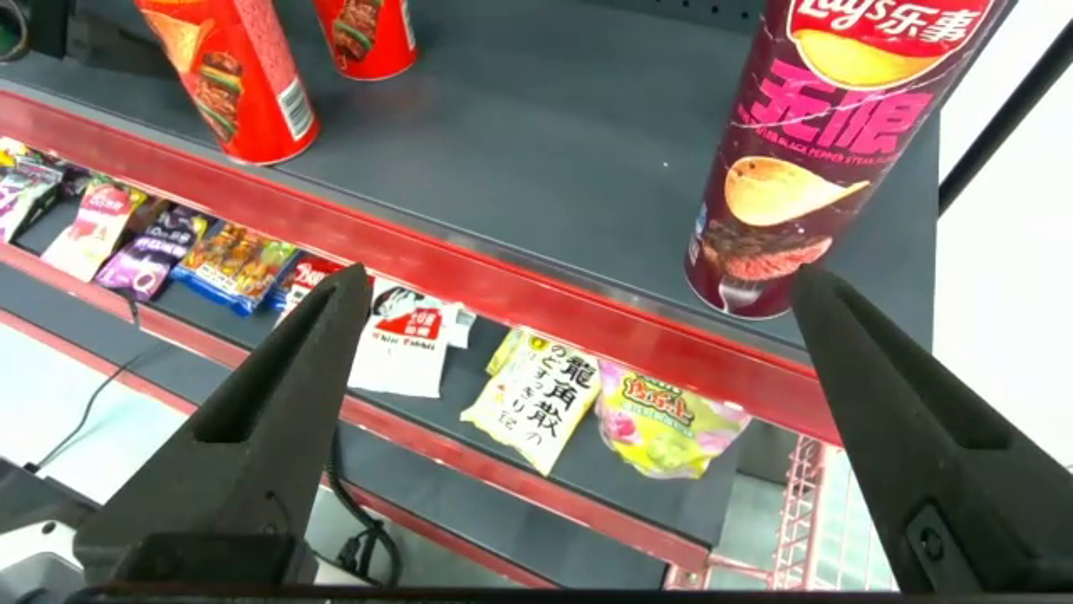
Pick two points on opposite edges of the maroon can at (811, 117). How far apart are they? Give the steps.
Actual span ≈ 6.4 cm
Edge pixels: (743, 69), (888, 172)
Span in the image = √((888 − 743)² + (172 − 69)²) = 178 px
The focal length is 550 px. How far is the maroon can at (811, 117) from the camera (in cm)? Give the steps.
Distance from the camera = focal length × actual span / span in the image = 550 × 6.4 / 178 = 19.8 cm
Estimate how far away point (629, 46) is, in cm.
45.2
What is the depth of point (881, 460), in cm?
9.1
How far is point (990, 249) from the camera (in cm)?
73.5
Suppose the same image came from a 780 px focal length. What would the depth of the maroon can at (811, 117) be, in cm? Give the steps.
Distance from the camera = focal length × actual span / span in the image = 780 × 6.4 / 178 = 28.0 cm
